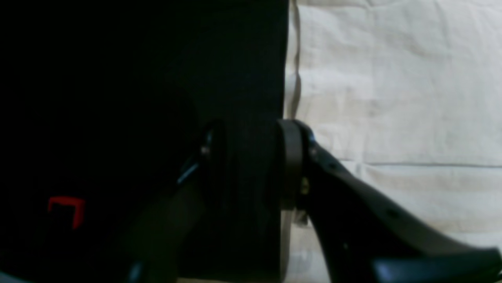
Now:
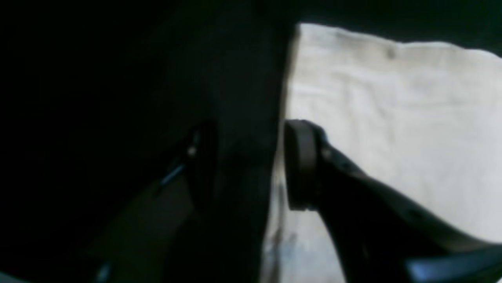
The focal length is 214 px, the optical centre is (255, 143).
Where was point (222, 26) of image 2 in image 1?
out of view
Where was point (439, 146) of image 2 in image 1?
out of view
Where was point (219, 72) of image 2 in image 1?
out of view
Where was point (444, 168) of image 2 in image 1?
out of view
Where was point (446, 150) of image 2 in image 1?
out of view
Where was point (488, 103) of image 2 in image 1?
out of view
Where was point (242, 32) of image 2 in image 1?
out of view
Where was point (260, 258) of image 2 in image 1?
[276, 83]
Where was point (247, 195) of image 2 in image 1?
[261, 27]
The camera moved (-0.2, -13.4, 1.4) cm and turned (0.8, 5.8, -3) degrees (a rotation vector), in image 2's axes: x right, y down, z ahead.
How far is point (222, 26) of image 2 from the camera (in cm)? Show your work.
Same point in image 1: out of view, so can't triangulate
Depth ~ 16.6 cm
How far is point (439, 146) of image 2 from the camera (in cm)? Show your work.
Same point in image 1: out of view, so can't triangulate
Depth ~ 16.7 cm
